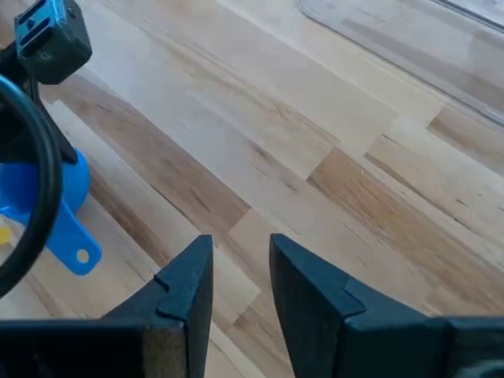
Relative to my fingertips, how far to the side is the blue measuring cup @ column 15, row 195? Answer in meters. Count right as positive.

-0.174

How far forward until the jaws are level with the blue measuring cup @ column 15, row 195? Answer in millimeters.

164

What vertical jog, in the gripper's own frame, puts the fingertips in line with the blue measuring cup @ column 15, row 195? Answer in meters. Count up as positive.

-0.047

